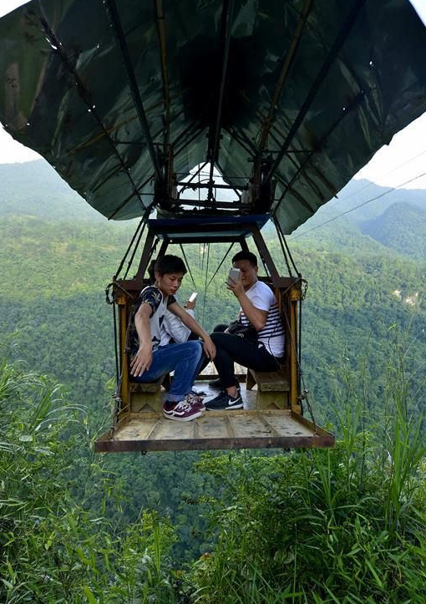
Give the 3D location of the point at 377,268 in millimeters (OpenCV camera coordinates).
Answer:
(13889, -2880, 35373)

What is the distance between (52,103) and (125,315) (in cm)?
136

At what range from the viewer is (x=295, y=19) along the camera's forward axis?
7.70 ft

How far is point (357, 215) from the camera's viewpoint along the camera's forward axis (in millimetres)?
78984

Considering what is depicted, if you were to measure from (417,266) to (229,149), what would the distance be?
37.2 metres

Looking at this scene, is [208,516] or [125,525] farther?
[125,525]

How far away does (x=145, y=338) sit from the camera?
102 inches

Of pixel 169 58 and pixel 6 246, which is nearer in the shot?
pixel 169 58

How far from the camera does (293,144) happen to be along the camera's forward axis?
3.48 meters

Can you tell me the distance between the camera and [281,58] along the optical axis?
2759 millimetres

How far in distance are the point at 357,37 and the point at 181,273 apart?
1691 mm

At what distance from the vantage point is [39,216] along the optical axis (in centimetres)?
6164

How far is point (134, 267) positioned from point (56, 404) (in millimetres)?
31608

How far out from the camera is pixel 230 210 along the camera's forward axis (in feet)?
11.5

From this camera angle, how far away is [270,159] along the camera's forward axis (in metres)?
3.42

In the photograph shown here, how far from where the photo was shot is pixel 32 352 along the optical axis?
75.8ft

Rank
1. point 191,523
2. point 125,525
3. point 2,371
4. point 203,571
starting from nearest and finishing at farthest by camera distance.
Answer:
point 2,371, point 203,571, point 125,525, point 191,523

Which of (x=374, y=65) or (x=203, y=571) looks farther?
(x=203, y=571)

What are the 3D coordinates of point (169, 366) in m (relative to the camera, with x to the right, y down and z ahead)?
(-0.30, 0.43, 2.83)

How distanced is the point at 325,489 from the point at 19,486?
8.02 feet

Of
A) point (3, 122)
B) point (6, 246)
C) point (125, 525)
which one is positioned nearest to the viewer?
point (3, 122)

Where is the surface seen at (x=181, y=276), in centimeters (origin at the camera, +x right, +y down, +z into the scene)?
(-21, -17, 278)

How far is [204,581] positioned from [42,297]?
34648mm
